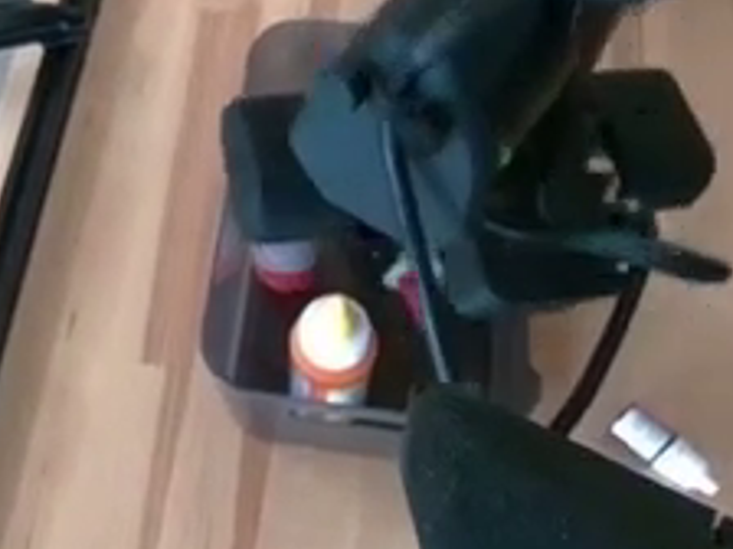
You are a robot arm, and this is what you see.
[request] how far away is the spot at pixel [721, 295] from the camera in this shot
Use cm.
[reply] approx. 56.9 cm
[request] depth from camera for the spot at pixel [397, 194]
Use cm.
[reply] approx. 32.9 cm
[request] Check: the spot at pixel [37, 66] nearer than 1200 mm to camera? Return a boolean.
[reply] true
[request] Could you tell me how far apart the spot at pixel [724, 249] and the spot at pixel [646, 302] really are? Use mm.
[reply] approx. 51 mm
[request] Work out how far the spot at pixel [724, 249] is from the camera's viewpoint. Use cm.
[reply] approx. 58.1 cm
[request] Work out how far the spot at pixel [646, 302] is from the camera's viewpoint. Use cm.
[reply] approx. 56.4 cm
